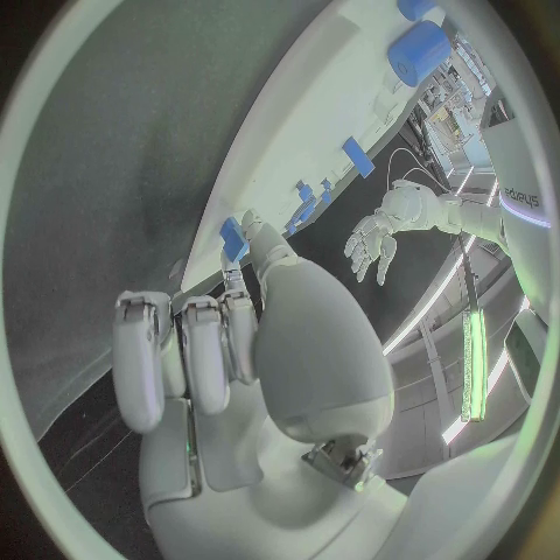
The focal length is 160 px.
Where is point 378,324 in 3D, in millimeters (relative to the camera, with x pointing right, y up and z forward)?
(873, -301, 1134)

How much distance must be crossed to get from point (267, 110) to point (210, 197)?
56mm

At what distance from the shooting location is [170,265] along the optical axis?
0.378ft

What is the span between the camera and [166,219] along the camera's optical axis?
0.076 m

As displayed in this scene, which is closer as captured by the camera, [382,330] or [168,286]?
[168,286]

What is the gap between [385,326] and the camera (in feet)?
3.697

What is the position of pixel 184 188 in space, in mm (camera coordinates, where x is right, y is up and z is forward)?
(-48, 39, 70)

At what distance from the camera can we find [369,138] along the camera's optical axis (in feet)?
0.671

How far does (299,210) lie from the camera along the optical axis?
10.93 inches

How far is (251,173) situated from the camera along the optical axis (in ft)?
0.265

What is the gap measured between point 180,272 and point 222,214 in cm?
7.0

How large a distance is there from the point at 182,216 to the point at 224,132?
0.159 ft

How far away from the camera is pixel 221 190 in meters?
0.087

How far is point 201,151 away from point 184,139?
12 millimetres

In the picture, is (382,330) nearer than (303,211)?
No

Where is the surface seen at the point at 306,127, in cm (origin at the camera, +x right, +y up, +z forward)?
(1.8, 7.1, 7.4)

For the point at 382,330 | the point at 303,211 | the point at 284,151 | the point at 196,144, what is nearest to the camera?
the point at 196,144

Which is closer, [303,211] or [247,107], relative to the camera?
[247,107]

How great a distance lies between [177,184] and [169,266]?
0.231 ft

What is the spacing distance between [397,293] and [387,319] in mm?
192

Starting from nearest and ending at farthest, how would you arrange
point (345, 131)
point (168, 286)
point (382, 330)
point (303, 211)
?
point (345, 131), point (168, 286), point (303, 211), point (382, 330)

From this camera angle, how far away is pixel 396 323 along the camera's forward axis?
43.68 inches

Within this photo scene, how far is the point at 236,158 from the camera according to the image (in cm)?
7.4
